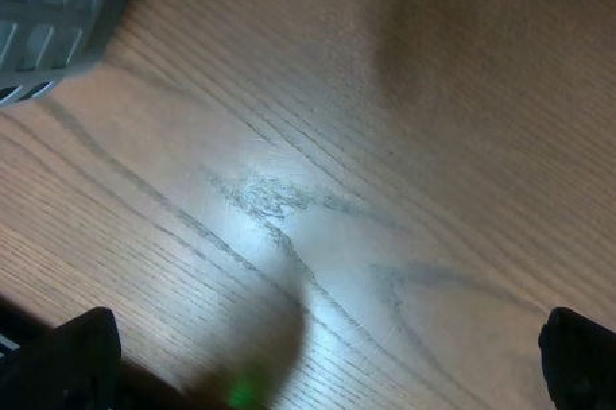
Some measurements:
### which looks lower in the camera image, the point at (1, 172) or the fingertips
In the camera image, the fingertips appear lower than the point at (1, 172).

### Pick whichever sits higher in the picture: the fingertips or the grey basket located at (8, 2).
In the picture, the grey basket located at (8, 2) appears higher than the fingertips.

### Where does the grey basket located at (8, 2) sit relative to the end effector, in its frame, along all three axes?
4.5 in left, 2.4 in up and 3.9 in forward to get there.

